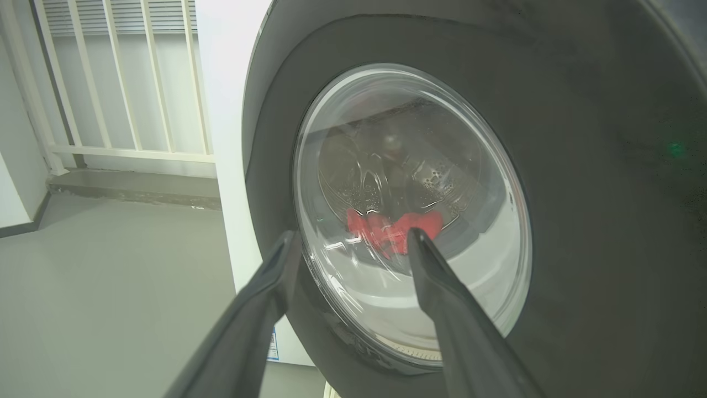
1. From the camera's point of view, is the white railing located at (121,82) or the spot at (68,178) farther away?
spot at (68,178)
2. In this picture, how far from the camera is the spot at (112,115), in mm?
1240
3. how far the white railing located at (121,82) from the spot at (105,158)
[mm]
465
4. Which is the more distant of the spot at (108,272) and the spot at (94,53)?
spot at (94,53)
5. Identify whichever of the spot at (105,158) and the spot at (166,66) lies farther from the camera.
spot at (105,158)
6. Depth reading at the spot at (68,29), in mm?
1063
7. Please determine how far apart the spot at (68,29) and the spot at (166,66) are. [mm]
443
